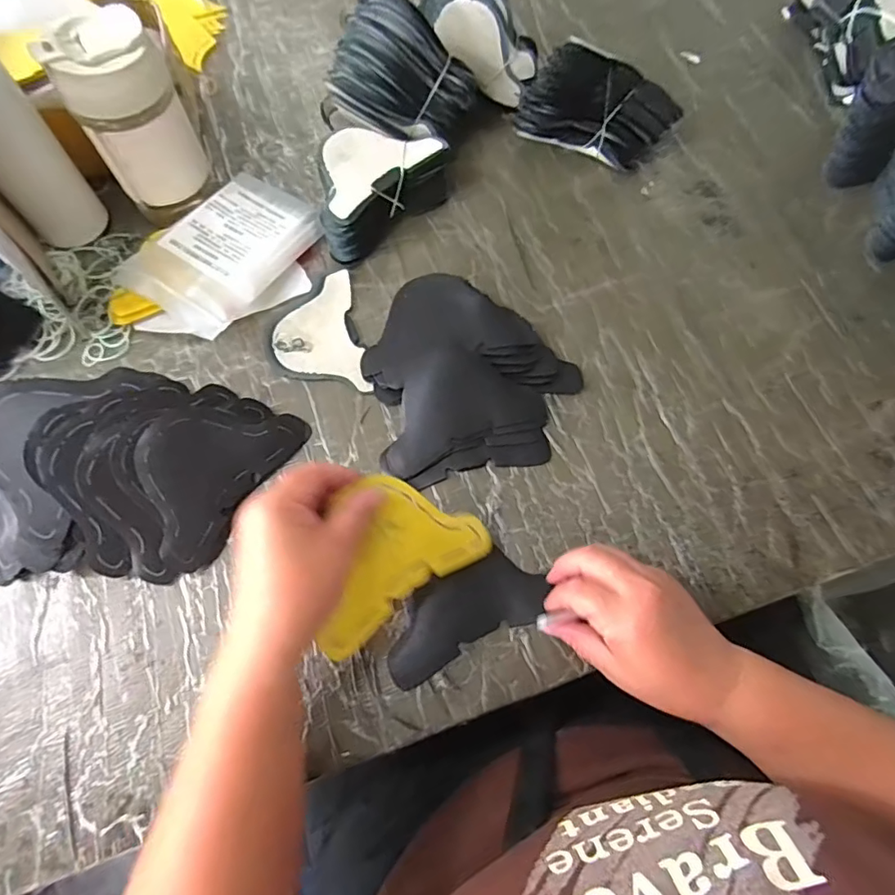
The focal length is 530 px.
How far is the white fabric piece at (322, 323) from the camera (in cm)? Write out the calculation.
Edge pixels: (343, 269), (343, 380)
Actual size ~ 10.2 cm
Apparent size = 380 - 269 = 111 px
Distance from the camera = focal length * actual size / apparent size = 530 * 10.2 / 111 = 48.7 cm
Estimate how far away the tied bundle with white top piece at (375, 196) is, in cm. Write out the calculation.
Edge pixels: (349, 127), (349, 265)
Actual size ~ 13.6 cm
Apparent size = 265 - 127 = 138 px
Distance from the camera = focal length * actual size / apparent size = 530 * 13.6 / 138 = 52.2 cm
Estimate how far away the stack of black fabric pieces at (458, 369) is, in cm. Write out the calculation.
Edge pixels: (363, 377), (583, 377)
Actual size ~ 19.1 cm
Apparent size = 583 - 363 = 220 px
Distance from the camera = focal length * actual size / apparent size = 530 * 19.1 / 220 = 46.0 cm
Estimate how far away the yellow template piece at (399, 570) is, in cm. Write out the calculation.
Edge pixels: (315, 645), (482, 522)
Actual size ~ 14.2 cm
Apparent size = sqrt((482 - 315)**2 + (645 - 522)**2) = 207 px
Distance from the camera = focal length * actual size / apparent size = 530 * 14.2 / 207 = 36.4 cm
